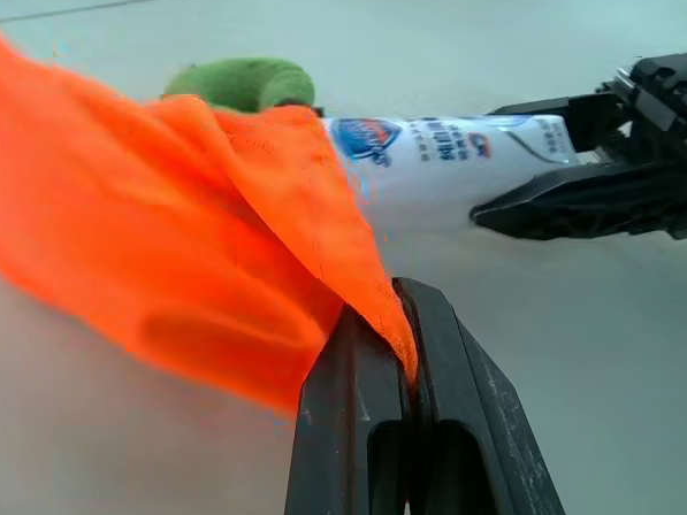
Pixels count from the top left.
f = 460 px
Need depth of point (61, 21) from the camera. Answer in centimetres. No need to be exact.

24

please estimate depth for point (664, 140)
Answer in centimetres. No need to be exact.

16

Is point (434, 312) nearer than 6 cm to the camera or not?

nope

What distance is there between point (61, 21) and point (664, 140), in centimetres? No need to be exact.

29

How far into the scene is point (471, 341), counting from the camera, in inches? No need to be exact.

3

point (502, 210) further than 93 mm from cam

yep

